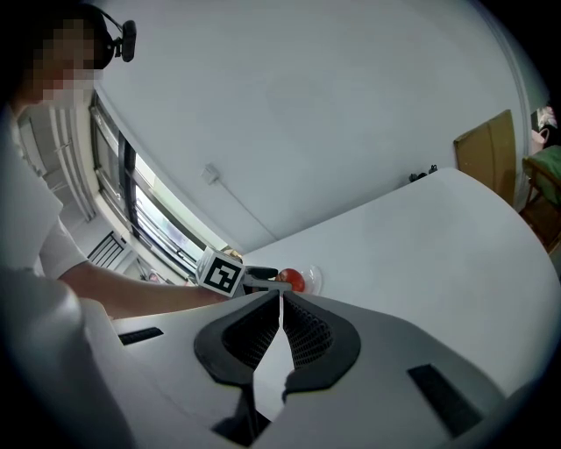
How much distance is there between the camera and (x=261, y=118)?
41.9 cm

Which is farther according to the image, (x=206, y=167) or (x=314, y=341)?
(x=206, y=167)

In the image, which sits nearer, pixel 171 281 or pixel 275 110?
pixel 275 110

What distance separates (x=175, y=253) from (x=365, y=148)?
2.537 m

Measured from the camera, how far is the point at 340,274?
12.01 inches

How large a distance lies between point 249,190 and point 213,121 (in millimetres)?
351

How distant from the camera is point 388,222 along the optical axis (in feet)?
0.977

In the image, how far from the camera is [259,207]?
0.648 m

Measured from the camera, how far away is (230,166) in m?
0.553

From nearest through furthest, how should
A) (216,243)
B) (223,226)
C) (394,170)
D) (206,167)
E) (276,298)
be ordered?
(276,298)
(394,170)
(206,167)
(223,226)
(216,243)

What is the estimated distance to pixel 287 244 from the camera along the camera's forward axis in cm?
60.0

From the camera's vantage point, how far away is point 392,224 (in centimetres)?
28.4

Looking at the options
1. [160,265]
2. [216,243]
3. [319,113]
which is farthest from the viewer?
[160,265]

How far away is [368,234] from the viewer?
324 mm

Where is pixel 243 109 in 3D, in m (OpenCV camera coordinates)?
(-0.147, -0.443, 0.404)

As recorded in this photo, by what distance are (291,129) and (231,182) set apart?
358 millimetres

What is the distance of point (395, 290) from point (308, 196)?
46.8 centimetres

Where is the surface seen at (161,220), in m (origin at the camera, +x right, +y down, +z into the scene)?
(-1.602, -0.056, 1.418)

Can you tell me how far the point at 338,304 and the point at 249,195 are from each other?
0.613m

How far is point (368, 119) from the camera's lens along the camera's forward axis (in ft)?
1.121

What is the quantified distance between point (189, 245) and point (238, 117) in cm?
172.5

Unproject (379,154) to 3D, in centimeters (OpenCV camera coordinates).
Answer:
(37.2, -26.5, 40.1)

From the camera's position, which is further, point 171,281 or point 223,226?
point 171,281
